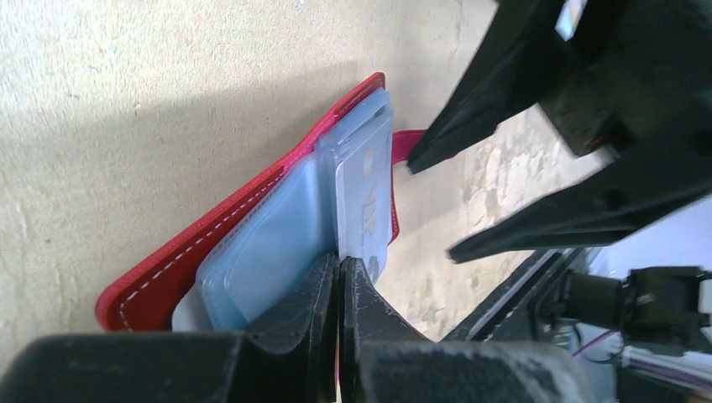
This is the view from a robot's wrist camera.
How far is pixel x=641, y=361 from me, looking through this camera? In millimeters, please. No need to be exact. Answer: 666 millimeters
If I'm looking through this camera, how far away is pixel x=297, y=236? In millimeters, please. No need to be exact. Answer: 123 millimeters
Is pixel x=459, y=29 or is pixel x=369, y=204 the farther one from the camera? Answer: pixel x=459, y=29
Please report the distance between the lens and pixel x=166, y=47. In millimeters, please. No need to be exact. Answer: 137 millimeters
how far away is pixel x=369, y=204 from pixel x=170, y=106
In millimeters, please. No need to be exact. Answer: 87 millimeters
